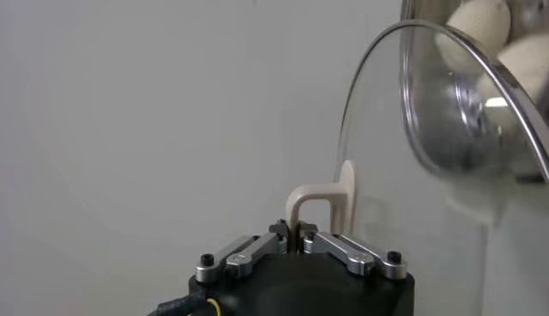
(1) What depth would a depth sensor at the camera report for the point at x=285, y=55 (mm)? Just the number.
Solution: 559
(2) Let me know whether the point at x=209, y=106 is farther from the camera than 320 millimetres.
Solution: Yes.
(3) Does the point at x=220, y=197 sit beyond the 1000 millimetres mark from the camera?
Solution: No.
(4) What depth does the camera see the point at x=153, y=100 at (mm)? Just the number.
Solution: 612
